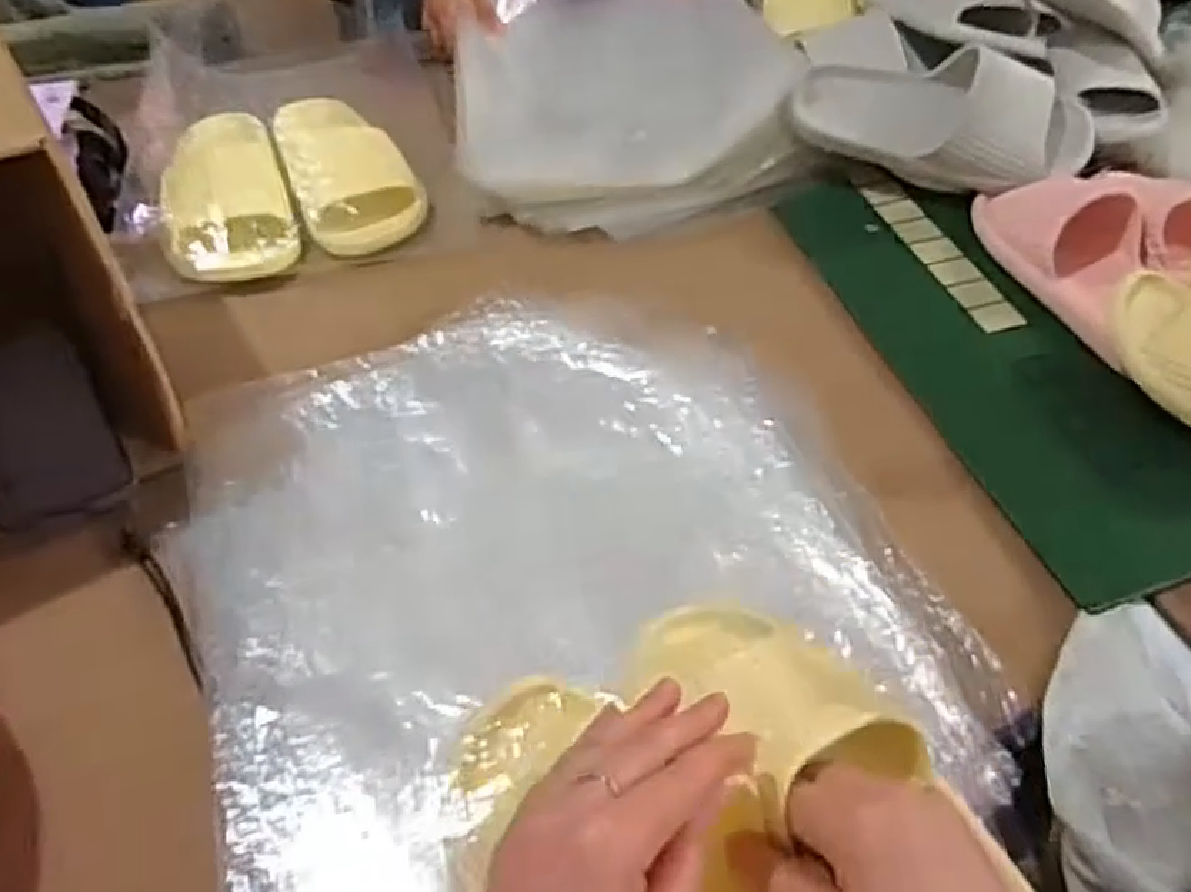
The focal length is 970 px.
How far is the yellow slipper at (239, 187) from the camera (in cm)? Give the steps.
Edges: (231, 113), (231, 283)
Physical size across the line of sight ≈ 14.2 cm
Size in pixels = 283 - 113 = 170 px
Distance from the camera = focal length · physical size / size in pixels = 970 · 14.2 / 170 = 81.0 cm
